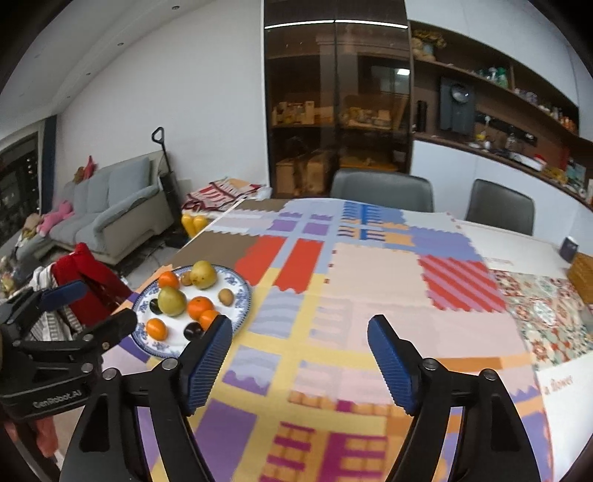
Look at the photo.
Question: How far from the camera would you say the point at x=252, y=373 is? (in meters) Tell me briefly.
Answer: The range from the camera to the point at x=252, y=373 is 0.251 m.

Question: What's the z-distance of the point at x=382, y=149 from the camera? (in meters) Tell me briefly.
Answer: The distance from the camera to the point at x=382, y=149 is 1.310 m.

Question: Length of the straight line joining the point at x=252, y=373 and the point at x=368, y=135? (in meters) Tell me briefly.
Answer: The point at x=368, y=135 lies at a distance from the point at x=252, y=373 of about 1.451 m.

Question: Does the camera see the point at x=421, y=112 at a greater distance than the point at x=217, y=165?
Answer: no

